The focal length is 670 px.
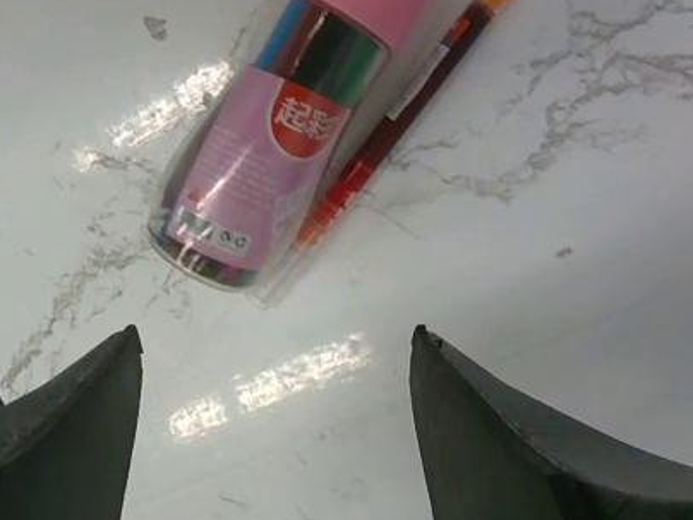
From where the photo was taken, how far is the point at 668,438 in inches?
9.76

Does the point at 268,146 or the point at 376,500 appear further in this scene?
the point at 376,500

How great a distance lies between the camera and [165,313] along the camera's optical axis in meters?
0.265

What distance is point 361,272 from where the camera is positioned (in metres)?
0.252

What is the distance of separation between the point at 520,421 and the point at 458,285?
0.503 feet

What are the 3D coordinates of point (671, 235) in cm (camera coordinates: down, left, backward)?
(-0.8, -10.9, -23.7)

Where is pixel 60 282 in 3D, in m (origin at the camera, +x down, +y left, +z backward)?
(0.009, 0.119, -0.268)

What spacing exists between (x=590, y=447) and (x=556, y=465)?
1.1 cm

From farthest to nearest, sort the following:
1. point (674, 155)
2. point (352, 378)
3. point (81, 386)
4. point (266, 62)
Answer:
point (352, 378) → point (674, 155) → point (266, 62) → point (81, 386)

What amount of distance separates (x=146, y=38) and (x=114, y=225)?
0.242 ft

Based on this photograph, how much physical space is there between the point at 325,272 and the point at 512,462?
17.2 cm

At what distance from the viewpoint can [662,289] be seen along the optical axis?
0.240 m

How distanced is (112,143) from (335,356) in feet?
0.395

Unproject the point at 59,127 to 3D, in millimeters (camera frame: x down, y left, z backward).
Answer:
(-53, 115, -258)

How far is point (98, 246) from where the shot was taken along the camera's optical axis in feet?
0.865

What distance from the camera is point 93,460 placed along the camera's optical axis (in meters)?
0.109

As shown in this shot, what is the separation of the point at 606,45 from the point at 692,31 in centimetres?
2.6

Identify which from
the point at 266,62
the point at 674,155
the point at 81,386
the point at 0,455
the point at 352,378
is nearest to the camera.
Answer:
the point at 0,455

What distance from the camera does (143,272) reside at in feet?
0.863

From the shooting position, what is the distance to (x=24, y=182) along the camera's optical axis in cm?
26.4

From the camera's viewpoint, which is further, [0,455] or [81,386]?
[81,386]

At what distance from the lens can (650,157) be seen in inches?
9.19

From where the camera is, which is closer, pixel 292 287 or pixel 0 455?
pixel 0 455
